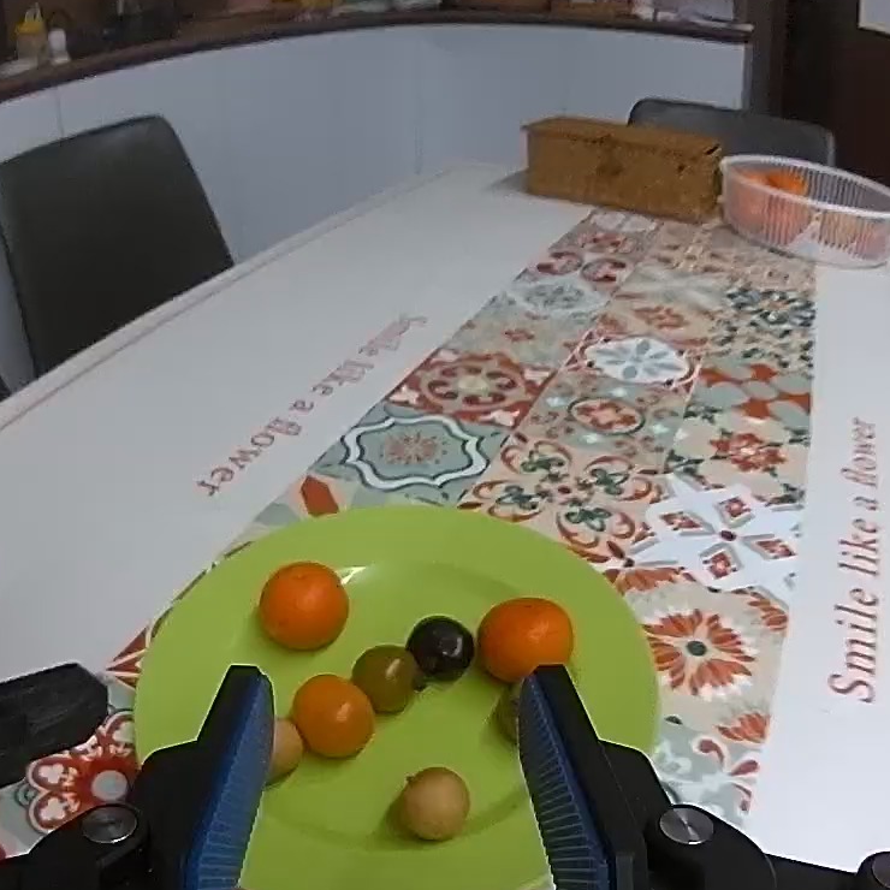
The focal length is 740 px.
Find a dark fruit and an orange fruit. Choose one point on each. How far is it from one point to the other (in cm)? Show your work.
Dark fruit: pixel (441, 646), depth: about 30.3 cm
Orange fruit: pixel (301, 603), depth: about 31.7 cm
Difference across the image: about 6.2 cm
Depth difference = 31.7 - 30.3 = 1.4 cm
Total distance = sqrt(difference across the image^2 + depth difference^2) = sqrt(6.2^2 + 1.4^2) = 6.4 cm
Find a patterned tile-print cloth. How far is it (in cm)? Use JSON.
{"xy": [641, 369], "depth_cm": 53.6}
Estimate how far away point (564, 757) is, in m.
0.097
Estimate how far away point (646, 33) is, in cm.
149.2
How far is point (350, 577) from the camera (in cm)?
36.2
